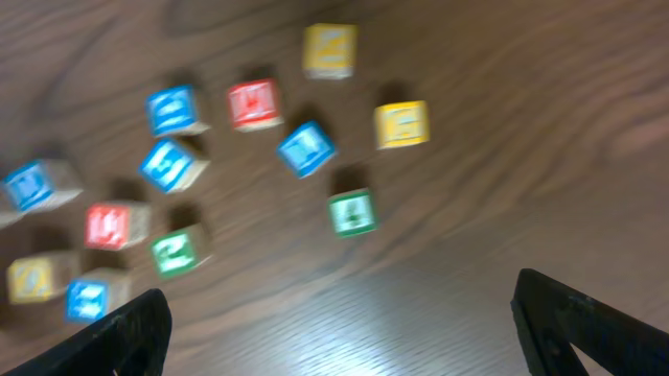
1. On screen, must the yellow cube seen at (402,130) move down or up to reach the green-lettered cube seen at (351,208)?
1) down
2) up
1
2. which direction does the light-wood cube seen at (40,273) need to be dragged to reach the yellow cube seen at (402,130), right or left?
1) right
2) left
1
3. Is the red-framed cube seen at (252,95) found to the left or right of the yellow cube seen at (402,130) in this wrist-cam image?
1) right
2) left
2
4. To get to the green-lettered cube seen at (351,208), must the light-wood cube seen at (40,273) move right or left in the picture?
1) left
2) right
2
5. The yellow cube seen at (402,130) stays where it is. Does the light-wood cube seen at (40,273) need to move up or down in the image to get there?
1) down
2) up
2
6. Is the green-lettered cube seen at (351,208) thinner than 10 mm in width?
1) No
2) Yes
1
7. To get the light-wood cube seen at (40,273) to the red-framed cube seen at (252,95), which way does it have to go in the frame: down or up?
1) down
2) up
2
